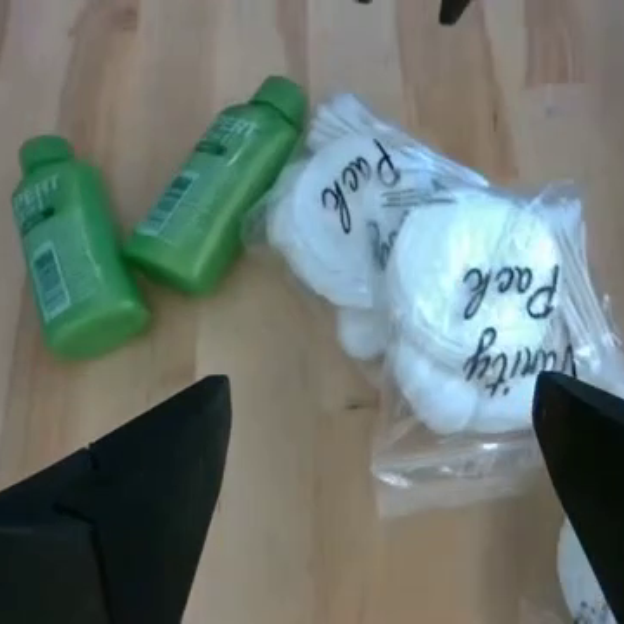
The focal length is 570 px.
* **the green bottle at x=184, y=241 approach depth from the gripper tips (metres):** 0.10
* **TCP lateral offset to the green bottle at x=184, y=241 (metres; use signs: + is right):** -0.07
